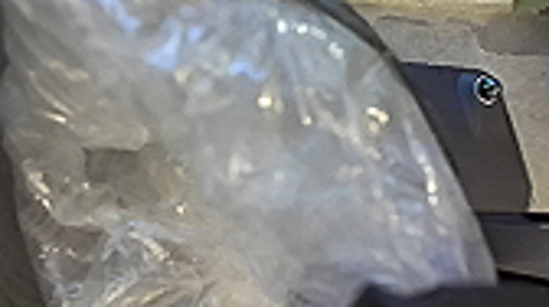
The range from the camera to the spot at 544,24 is 1.023 m.
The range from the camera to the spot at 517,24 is 1.023 m.
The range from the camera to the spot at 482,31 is 0.994 m.
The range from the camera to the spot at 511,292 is 0.093 m.
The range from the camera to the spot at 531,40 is 1.027 m.
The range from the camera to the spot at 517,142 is 0.541 m.
